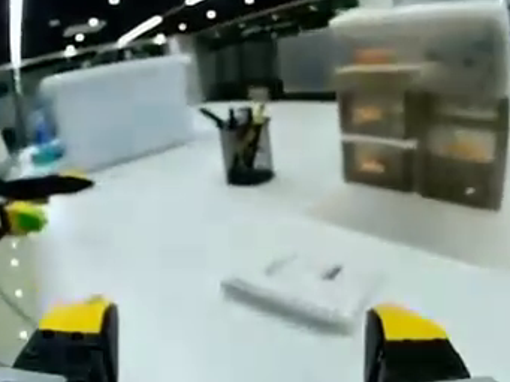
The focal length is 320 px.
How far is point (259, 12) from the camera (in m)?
5.290
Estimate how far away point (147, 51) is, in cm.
554.3
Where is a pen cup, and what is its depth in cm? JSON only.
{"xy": [246, 144], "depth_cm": 48.2}
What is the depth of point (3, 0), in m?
3.089
